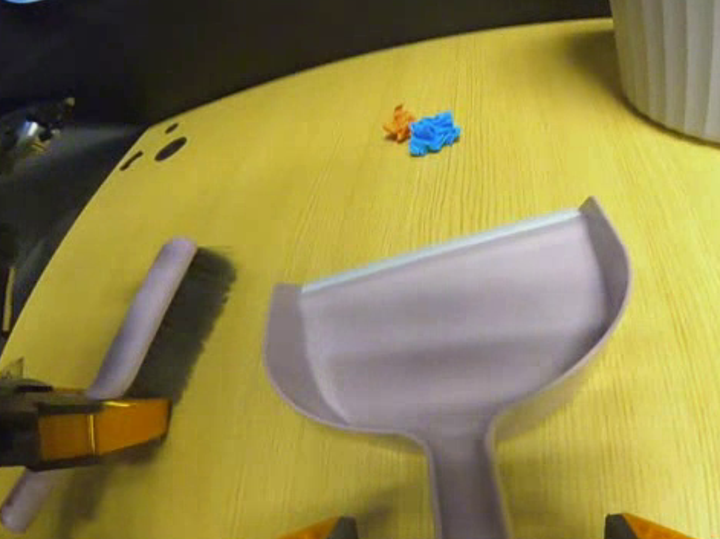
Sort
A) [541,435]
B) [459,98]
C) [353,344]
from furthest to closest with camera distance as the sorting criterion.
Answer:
[459,98], [353,344], [541,435]

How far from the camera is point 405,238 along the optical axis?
1.090 feet

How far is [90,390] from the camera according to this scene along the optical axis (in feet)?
0.93

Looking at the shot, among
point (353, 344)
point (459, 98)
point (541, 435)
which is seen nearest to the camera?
point (541, 435)

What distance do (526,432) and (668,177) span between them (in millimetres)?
225

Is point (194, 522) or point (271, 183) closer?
point (194, 522)

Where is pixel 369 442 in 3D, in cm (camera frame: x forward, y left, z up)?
(23.2, -0.2, -9.7)

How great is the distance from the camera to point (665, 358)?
7.94 inches

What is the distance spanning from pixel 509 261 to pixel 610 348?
3.40 inches

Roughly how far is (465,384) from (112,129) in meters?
0.78

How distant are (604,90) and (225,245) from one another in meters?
0.37

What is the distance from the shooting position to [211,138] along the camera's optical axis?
0.61m

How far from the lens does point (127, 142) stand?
0.76 meters

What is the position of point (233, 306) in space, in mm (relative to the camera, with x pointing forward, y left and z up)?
(353, 95, -29)

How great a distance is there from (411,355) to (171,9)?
630 mm

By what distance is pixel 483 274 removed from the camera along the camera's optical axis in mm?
280

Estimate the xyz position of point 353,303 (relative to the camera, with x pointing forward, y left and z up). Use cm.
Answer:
(30.3, 0.4, -2.3)

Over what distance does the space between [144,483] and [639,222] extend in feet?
1.23

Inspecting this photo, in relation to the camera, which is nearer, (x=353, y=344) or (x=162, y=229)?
(x=353, y=344)

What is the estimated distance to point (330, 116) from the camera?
51.5 cm

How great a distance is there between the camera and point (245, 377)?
30.1 cm

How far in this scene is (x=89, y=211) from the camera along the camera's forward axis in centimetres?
62.8

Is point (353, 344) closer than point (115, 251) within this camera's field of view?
Yes
